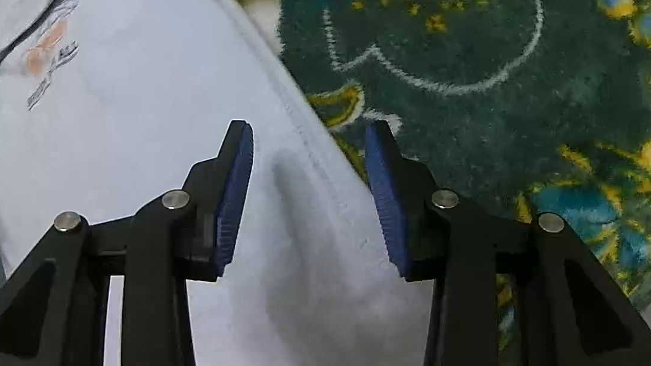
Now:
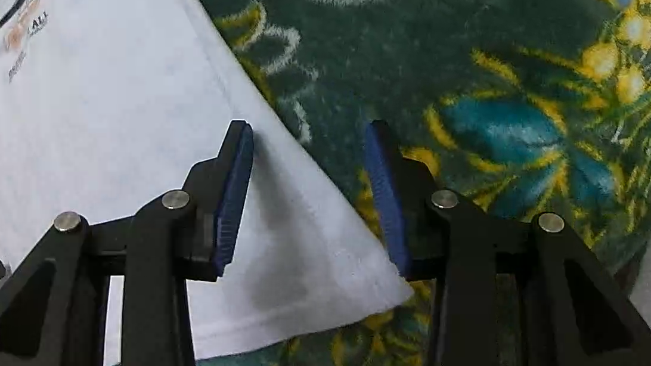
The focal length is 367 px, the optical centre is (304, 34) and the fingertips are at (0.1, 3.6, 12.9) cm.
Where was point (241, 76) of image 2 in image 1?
[338, 157]
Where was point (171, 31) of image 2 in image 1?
[245, 92]
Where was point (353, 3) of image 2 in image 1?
[457, 93]
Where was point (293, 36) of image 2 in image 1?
[394, 122]
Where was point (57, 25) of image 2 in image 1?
[90, 60]
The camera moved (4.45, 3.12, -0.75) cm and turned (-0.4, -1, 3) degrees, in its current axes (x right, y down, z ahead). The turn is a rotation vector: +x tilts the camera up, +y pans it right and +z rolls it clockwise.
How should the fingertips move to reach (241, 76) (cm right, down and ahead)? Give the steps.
Same point in image 1: (338, 157)
Lens distortion: small
Corrected for the turn = (338, 157) rotated by (0.4, 1, -3) degrees = (351, 152)
Shift in x = 351 - 241 = 110 px
Pixels from centre = 351 - 304 = 47 px
Depth = (focal length * move right - pixels from centre * move ahead) / shift = (367 * 4.45 - 47 * (-0.75)) / 110 = (1633.15 - (-35.25)) / 110 = 1668.4 / 110 = 15.2 cm
Right of the camera = (x - centre x) * depth / focal length = (241 - 304) * 15.2 / 367 = -2.6 cm
Down from the camera = (y - centre y) * depth / focal length = (76 - 34) * 15.2 / 367 = 1.7 cm
Offset = (right, down, depth) - fingertips = (-2.6, 1.7, 15.2) - (0.1, 3.6, 12.9) = (-2.7, -1.9, 2.3) cm
Would the fingertips close on that exact spot? no
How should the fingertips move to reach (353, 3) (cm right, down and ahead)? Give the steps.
Same point in image 1: (457, 93)
Lens distortion: too large to triangulate
Depth: about 14.0 cm
Right of the camera = (x - centre x) * depth / focal length = (353 - 304) * 14.0 / 367 = 1.9 cm
Down from the camera = (y - centre y) * depth / focal length = (3 - 34) * 14.0 / 367 = -1.2 cm
Offset = (right, down, depth) - fingertips = (1.9, -1.2, 14.0) - (0.1, 3.6, 12.9) = (1.8, -4.8, 1.1) cm
Would the fingertips close on that exact spot? no
